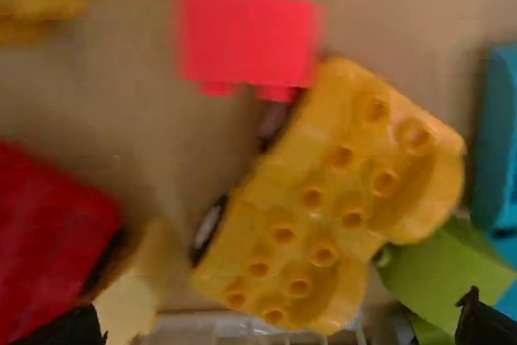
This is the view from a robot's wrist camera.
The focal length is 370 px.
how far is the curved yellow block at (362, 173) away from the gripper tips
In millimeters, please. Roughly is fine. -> 49 millimetres
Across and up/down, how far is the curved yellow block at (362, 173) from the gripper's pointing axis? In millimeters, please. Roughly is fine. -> 25 millimetres right / 28 millimetres up
